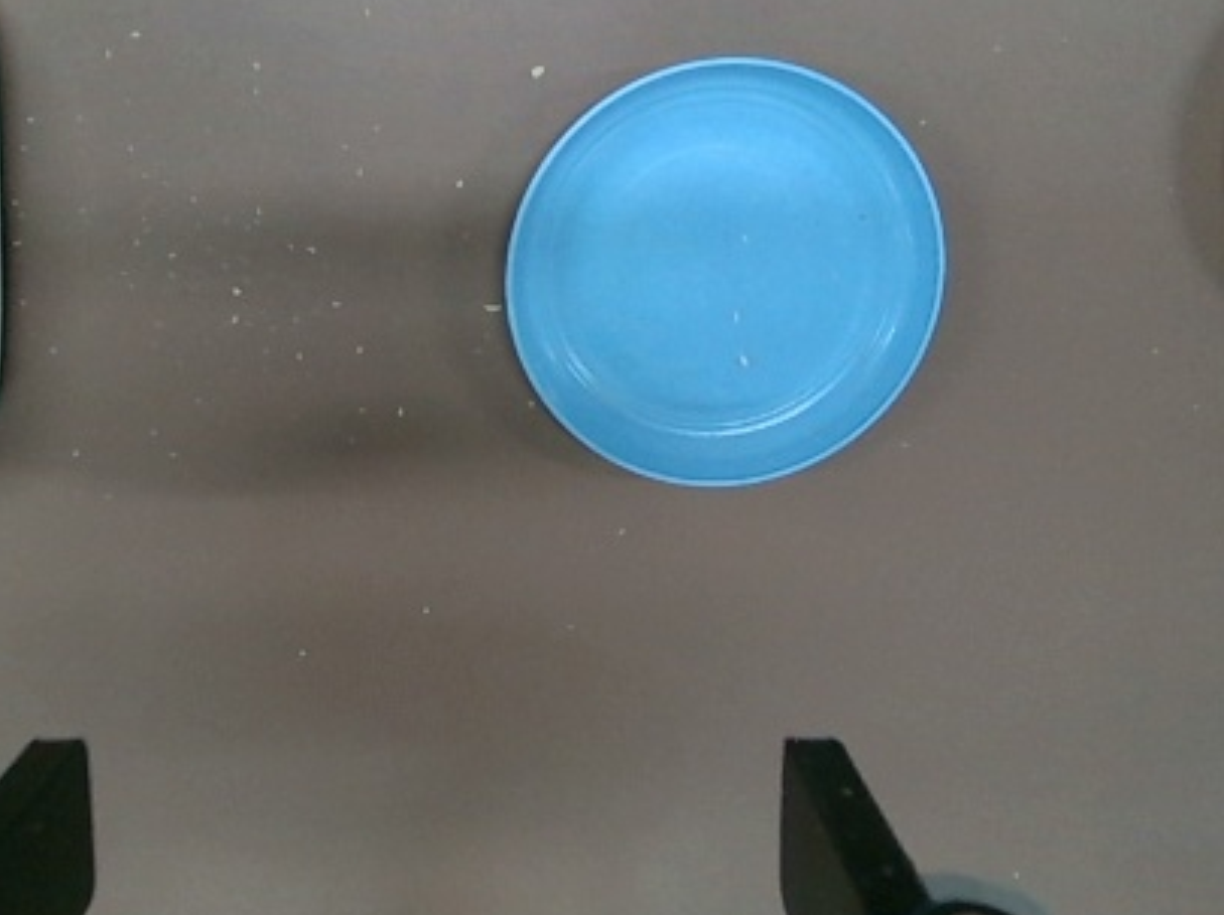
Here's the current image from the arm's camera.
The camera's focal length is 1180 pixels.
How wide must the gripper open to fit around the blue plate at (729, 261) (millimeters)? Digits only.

198

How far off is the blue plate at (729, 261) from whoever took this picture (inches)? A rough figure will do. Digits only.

22

